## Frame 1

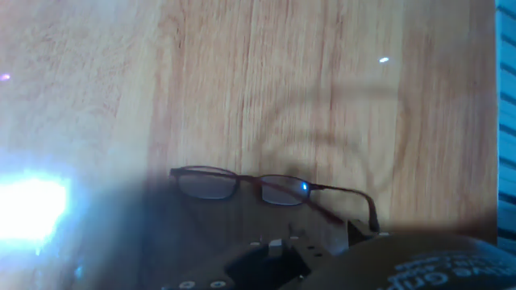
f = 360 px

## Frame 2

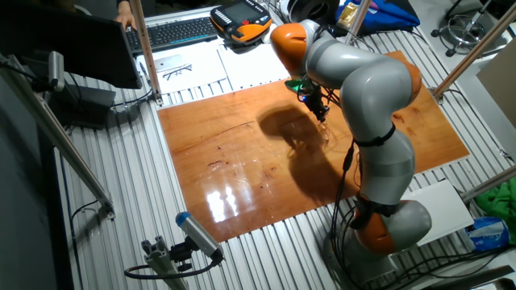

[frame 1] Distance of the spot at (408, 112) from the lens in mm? 410 mm
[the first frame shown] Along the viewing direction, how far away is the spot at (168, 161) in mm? 291 mm
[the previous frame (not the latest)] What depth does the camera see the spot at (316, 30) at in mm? 374 mm
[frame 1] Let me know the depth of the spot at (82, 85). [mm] 274 mm
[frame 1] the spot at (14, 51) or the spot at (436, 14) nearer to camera the spot at (14, 51)
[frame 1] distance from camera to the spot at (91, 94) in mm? 275 mm
